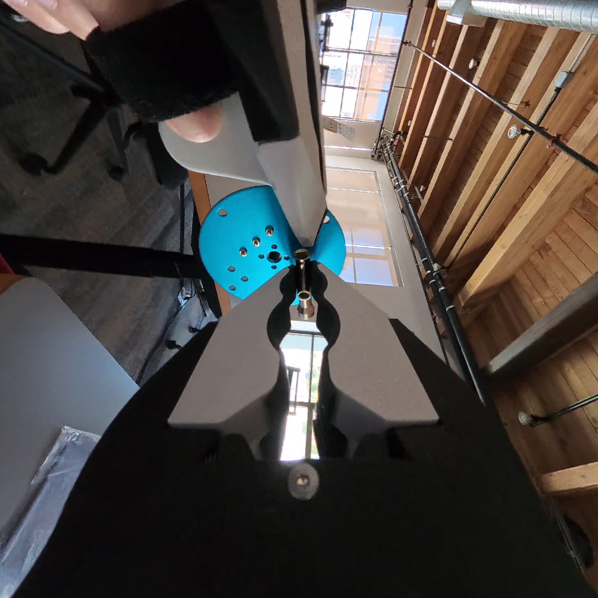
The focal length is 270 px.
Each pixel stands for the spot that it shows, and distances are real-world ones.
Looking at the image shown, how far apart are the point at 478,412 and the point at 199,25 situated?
4.61 inches

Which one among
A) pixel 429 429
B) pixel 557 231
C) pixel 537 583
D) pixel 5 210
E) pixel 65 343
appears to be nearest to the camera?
pixel 537 583

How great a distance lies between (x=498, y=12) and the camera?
287.5cm

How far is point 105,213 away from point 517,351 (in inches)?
135.47

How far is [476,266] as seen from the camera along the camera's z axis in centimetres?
403.0

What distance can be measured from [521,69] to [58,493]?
5322 mm

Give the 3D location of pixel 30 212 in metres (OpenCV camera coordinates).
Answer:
(-0.923, -0.298, 0.962)

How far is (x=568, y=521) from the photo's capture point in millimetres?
2319

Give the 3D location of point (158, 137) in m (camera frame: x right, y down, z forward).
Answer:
(-0.439, -0.509, 0.858)

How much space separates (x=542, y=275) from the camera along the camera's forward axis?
9.178 ft

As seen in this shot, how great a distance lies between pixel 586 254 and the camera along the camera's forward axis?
7.712 ft

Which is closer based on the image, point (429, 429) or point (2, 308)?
point (429, 429)

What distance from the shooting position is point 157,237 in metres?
1.769

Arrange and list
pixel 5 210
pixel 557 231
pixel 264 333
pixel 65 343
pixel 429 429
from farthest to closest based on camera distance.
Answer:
pixel 557 231 → pixel 5 210 → pixel 65 343 → pixel 264 333 → pixel 429 429

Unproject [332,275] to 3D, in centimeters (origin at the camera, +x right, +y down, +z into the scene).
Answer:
(1.5, -1.1, 12.0)

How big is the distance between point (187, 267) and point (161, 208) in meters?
1.228

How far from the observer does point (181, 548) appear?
4.4 cm

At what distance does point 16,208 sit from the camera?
0.920 metres

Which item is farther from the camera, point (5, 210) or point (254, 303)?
point (5, 210)

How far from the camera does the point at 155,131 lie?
84.1cm

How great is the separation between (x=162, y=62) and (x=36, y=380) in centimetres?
35.1

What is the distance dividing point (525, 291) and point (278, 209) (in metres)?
3.882

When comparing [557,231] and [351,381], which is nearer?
[351,381]
